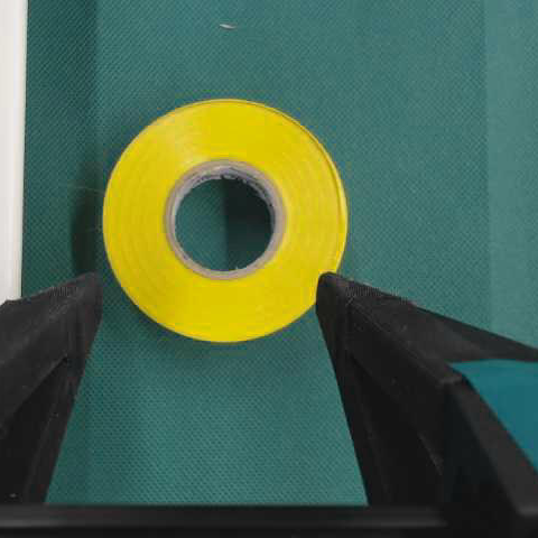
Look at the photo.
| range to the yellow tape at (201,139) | 215mm |
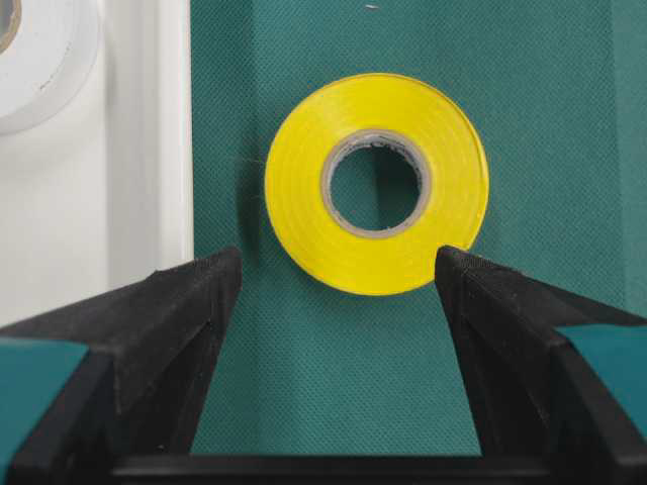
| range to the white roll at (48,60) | 218mm |
